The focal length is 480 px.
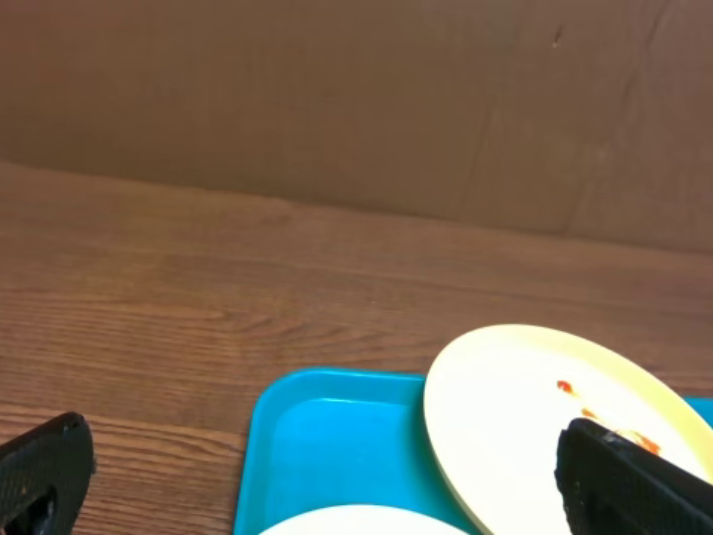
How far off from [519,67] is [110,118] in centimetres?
48.5

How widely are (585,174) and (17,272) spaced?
2.019 feet

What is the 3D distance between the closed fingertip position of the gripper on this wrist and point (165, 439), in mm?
222

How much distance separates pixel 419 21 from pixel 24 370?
47.9 centimetres

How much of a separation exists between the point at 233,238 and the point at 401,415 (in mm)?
269

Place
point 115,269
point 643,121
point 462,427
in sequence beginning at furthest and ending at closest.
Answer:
point 643,121, point 115,269, point 462,427

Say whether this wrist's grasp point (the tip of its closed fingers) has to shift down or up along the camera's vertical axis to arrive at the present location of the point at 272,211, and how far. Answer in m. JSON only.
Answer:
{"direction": "up", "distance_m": 0.100}

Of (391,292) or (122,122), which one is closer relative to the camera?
(391,292)

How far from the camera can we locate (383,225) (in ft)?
1.919

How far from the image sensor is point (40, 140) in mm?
606

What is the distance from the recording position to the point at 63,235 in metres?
0.452

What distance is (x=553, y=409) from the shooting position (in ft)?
1.097

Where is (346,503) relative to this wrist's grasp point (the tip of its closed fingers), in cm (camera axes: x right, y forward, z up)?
(0.1, 16.8, -9.5)

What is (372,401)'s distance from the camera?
0.330 metres

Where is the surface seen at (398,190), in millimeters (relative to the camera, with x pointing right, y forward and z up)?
(52, 612, 96)

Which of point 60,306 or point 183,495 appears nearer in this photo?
point 183,495

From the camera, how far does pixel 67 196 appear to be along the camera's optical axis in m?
0.523

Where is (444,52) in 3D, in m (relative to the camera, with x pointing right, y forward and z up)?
(0.094, 0.525, 0.231)

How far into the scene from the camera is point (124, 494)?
24.5 centimetres

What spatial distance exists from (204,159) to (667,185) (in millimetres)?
574

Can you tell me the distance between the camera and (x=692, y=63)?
0.536 metres

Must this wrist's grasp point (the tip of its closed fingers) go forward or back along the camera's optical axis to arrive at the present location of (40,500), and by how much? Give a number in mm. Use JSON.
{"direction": "back", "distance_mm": 18}

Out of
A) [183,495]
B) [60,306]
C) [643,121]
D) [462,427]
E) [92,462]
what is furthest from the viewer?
[643,121]

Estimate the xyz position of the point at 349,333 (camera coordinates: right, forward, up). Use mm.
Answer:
(-6, 395, -54)

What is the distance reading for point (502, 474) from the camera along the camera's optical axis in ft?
0.938

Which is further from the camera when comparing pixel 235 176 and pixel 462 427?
pixel 235 176

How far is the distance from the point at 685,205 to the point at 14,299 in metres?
0.738
